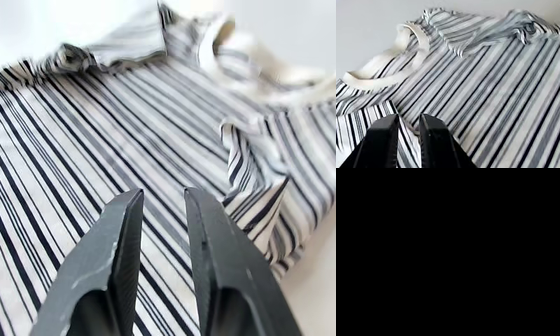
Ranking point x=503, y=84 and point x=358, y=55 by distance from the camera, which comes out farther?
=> Point x=358, y=55
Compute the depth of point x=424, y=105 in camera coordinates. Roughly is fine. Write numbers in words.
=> Twenty-three centimetres
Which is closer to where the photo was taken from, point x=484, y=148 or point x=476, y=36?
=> Point x=484, y=148
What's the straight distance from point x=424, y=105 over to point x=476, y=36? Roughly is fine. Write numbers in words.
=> Fourteen centimetres
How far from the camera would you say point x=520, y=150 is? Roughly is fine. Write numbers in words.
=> Eighteen centimetres
